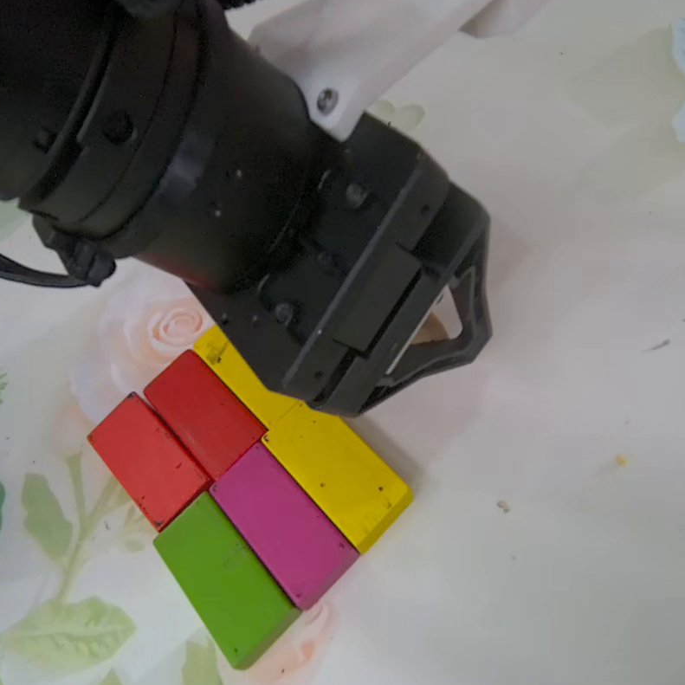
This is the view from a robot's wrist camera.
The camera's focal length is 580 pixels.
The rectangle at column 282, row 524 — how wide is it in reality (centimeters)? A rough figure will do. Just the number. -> 3
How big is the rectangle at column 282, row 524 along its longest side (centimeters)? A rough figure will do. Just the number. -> 6
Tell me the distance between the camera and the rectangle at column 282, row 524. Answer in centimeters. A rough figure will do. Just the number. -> 23
